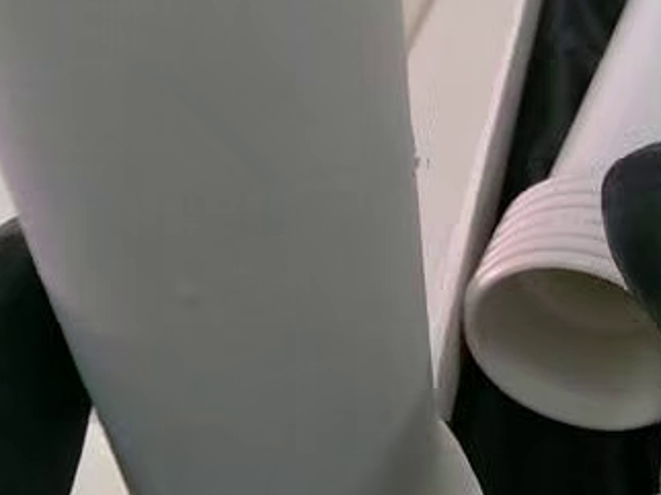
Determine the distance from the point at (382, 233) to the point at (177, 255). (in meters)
0.017 m
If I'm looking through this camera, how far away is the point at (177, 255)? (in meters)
0.062 m
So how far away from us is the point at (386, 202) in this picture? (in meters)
0.068 m
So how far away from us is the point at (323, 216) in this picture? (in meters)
0.063 m
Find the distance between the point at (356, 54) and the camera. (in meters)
0.060 m
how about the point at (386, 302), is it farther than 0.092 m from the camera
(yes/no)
No
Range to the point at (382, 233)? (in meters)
0.068 m
